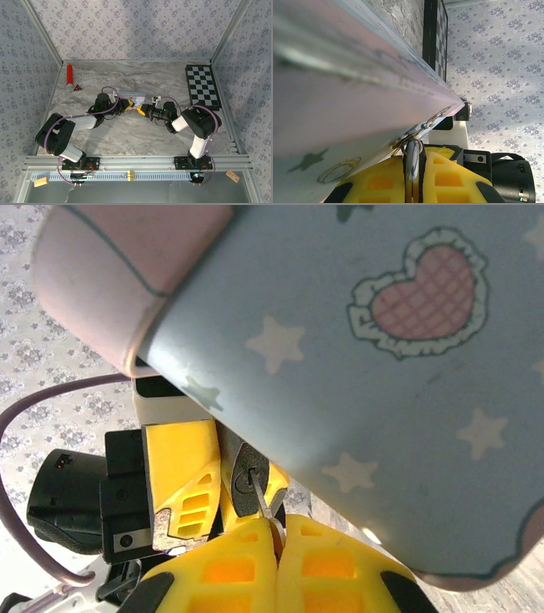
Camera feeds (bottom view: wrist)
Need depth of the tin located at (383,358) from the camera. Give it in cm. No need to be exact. 5 cm.
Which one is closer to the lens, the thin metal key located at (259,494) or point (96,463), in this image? The thin metal key located at (259,494).
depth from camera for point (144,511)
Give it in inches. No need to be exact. 7 in.
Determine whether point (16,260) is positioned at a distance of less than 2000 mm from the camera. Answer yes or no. Yes.
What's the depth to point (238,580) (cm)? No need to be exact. 7 cm.
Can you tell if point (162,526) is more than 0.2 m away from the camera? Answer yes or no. No.
